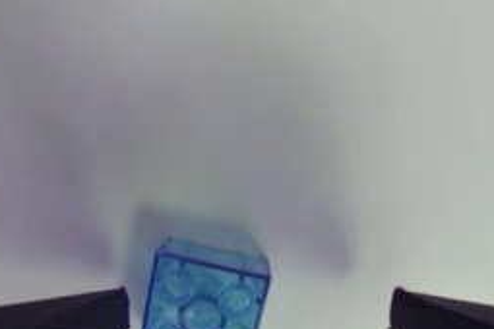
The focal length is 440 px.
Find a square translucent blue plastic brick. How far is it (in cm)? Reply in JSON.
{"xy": [208, 279], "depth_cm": 11.1}
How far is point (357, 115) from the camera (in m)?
0.130
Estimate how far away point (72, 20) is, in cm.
12.5
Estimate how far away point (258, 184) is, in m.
0.130
